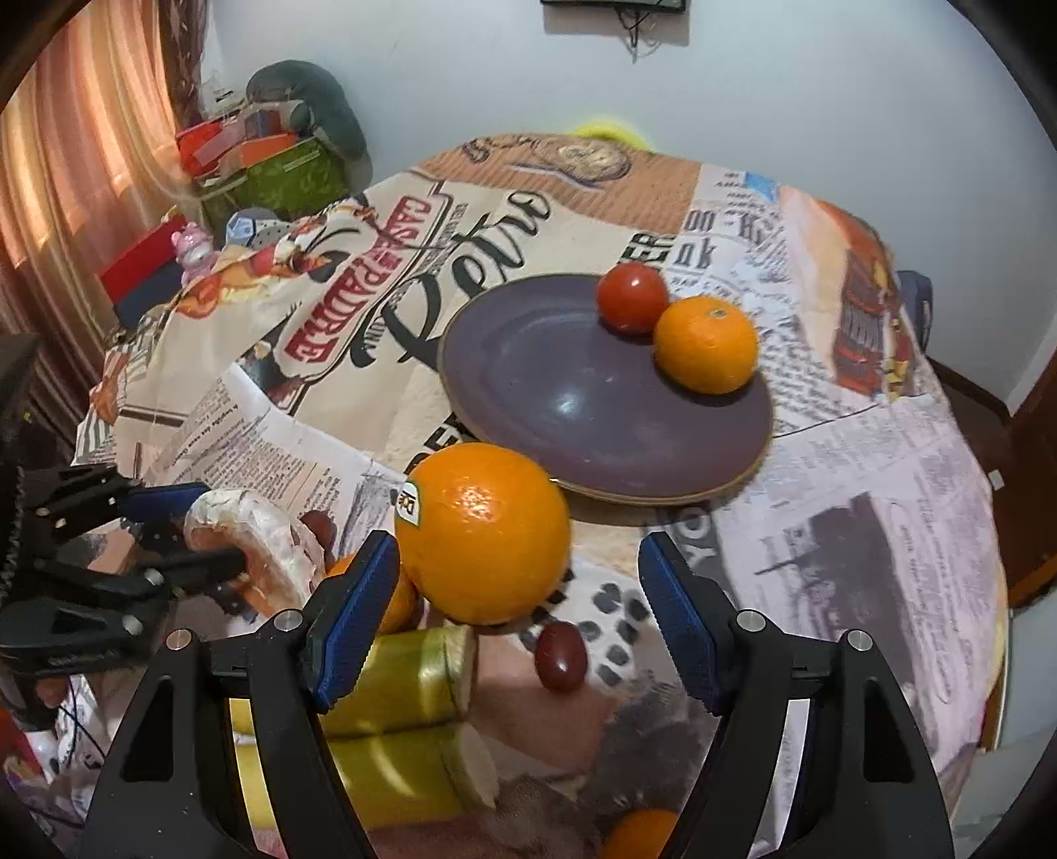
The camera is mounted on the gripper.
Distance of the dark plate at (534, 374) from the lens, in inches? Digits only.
9.1
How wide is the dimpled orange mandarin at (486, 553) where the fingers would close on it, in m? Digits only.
0.052
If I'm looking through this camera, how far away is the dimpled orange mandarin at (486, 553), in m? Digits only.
0.120
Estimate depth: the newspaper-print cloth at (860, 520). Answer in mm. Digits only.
162
